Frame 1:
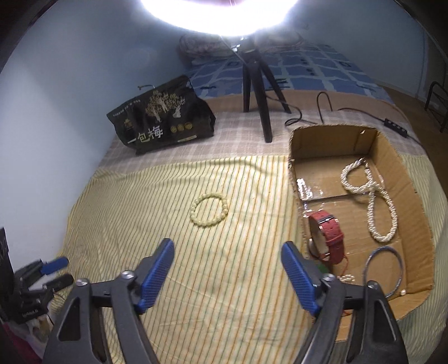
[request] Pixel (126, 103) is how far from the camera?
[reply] About 296 millimeters
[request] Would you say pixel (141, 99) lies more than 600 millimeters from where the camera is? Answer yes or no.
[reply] No
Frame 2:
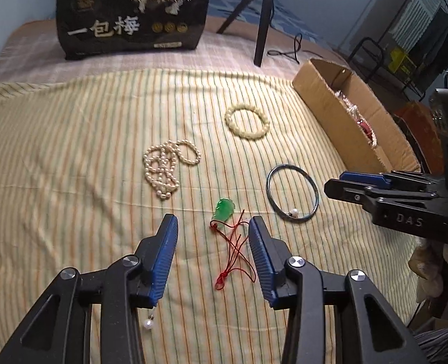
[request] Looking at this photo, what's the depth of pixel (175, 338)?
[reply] About 139 millimeters
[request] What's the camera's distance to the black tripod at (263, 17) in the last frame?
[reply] About 298 millimeters
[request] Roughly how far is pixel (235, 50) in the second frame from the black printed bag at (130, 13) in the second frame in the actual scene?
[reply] About 211 millimeters
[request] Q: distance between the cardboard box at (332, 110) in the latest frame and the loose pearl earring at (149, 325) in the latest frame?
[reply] About 341 millimeters
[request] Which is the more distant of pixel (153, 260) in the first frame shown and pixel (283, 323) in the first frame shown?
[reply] Pixel (283, 323) in the first frame shown
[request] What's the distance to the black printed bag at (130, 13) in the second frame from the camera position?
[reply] About 217 millimeters
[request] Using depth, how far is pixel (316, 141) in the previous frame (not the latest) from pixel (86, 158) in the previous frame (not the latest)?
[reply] About 644 millimeters
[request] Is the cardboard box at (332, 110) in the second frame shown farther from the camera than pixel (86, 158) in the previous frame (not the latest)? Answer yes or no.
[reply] No
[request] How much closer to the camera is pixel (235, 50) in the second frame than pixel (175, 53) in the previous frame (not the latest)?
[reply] 409 millimeters
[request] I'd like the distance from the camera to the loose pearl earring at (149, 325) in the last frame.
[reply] About 136 millimeters
